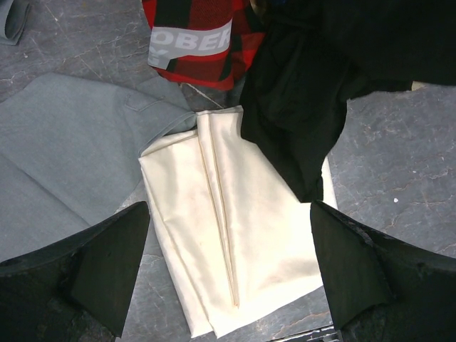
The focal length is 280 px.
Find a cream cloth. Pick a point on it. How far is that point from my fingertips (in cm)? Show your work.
Where the fingertips would meet: at (227, 206), depth ≈ 14.9 cm
Cream cloth: at (233, 227), depth ≈ 32.3 cm
Forward = object depth - fingertip depth = 32.3 - 14.9 = 17.4 cm
Right of the fingertips ≈ 0.3 cm
Down from the fingertips ≈ 4.7 cm
Straight-line distance = sqrt(forward^2 + right^2 + down^2) = sqrt(17.4^2 + 0.3^2 + 4.7^2) = 18.0 cm
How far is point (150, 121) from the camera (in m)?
0.304
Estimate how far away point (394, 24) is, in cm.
18.4
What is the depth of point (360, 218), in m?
0.384
